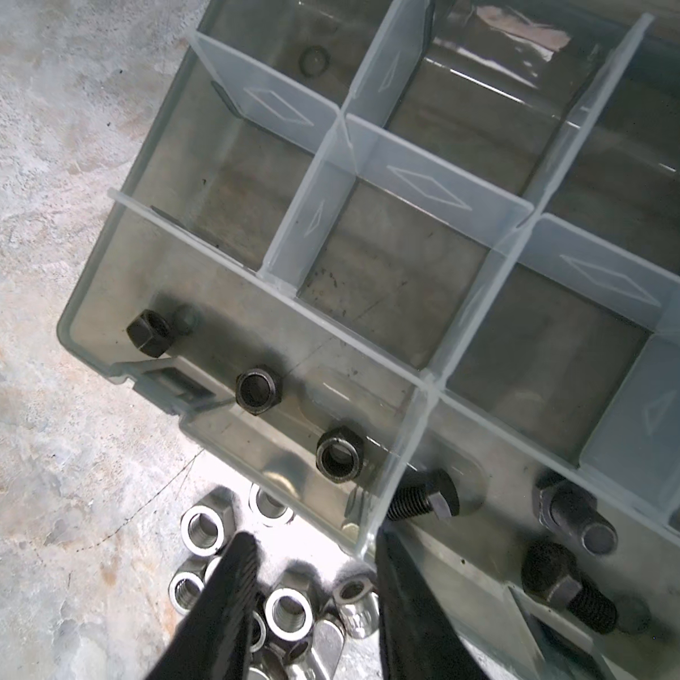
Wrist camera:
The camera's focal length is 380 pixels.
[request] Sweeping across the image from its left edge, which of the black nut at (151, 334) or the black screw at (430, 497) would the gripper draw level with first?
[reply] the black nut
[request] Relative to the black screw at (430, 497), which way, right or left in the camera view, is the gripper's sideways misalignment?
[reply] left
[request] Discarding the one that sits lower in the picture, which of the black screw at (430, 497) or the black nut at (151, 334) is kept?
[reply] the black nut
